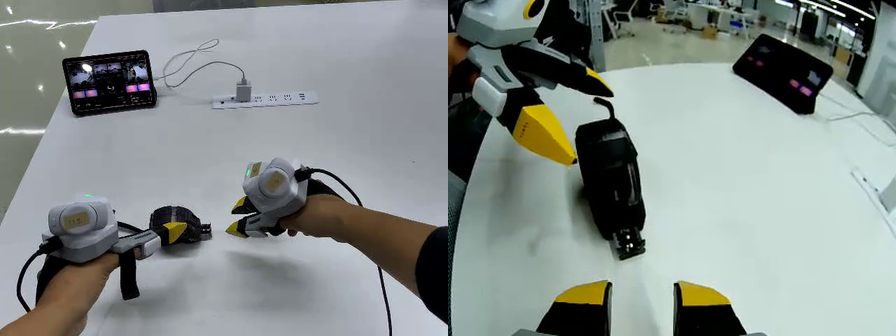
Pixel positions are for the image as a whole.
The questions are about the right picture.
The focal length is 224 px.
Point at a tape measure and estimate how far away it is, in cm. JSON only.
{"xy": [611, 177], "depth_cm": 17.5}
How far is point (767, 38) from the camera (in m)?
0.426
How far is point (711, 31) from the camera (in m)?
3.132
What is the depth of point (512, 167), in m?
0.276
